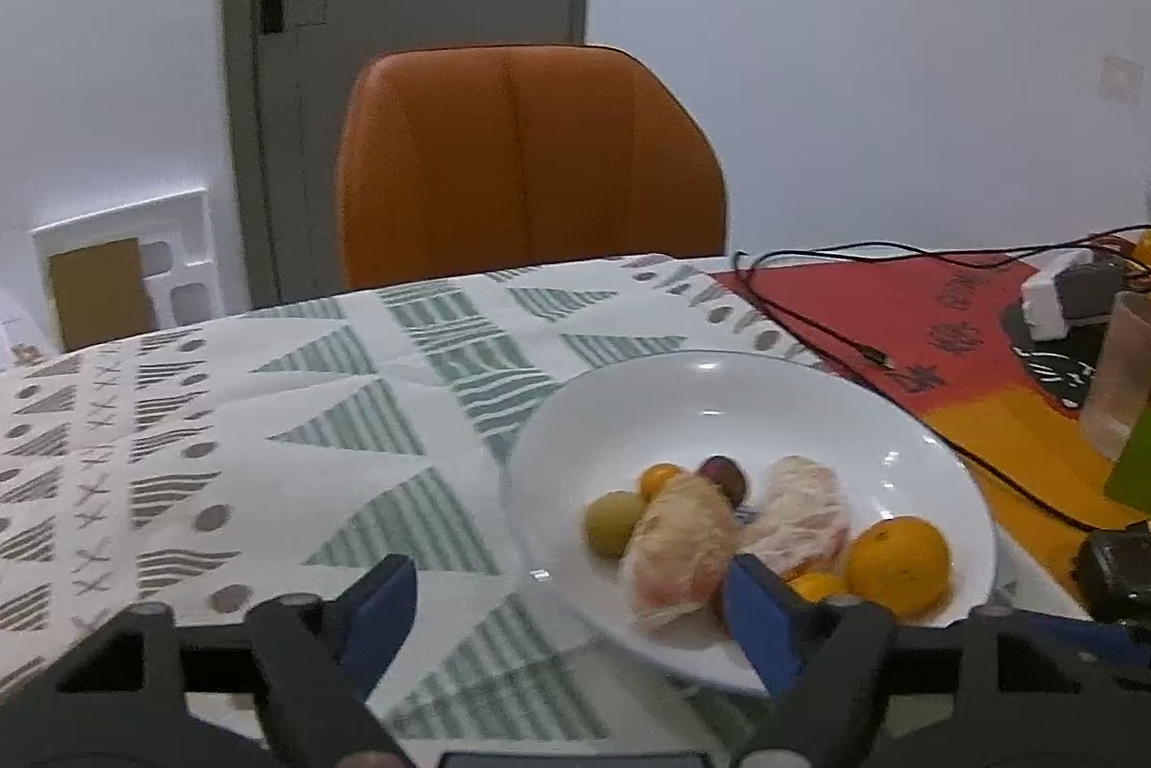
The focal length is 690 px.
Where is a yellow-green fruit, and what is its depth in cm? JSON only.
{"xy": [609, 519], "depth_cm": 26.8}
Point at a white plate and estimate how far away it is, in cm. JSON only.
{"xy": [682, 409], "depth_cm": 34.1}
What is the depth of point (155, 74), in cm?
121.4
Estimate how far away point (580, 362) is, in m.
0.412
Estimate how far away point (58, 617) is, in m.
0.217
